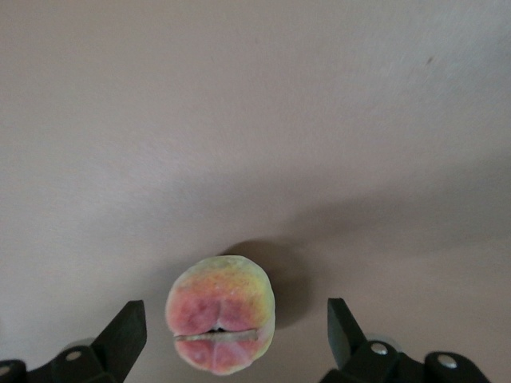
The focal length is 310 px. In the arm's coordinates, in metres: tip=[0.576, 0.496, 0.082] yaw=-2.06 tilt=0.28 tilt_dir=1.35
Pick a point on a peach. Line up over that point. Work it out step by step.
Peach: at (219, 314)
Going straight down, the gripper lands at: (269, 251)
Error right in the image ~ -0.018 m
Error up in the image ~ -0.021 m
Image right, in the arm's axes = (cos(yaw), sin(yaw)) = (cos(-2.06), sin(-2.06)) = (-0.470, -0.883)
Image up, in the arm's axes = (-sin(yaw), cos(yaw)) = (0.883, -0.470)
Move = error right * image right + error up * image up = -0.018 * (-0.470, -0.883) + (-0.021) * (0.883, -0.470) = (-0.010, 0.026) m
Goal = tip + move = (0.576, 0.496) + (-0.010, 0.026) = (0.566, 0.522) m
Distance to move = sqrt((-0.010)**2 + 0.026**2) = 0.028 m
Lined up already (within 0.02 m)? 0.028 >= 0.02, so no
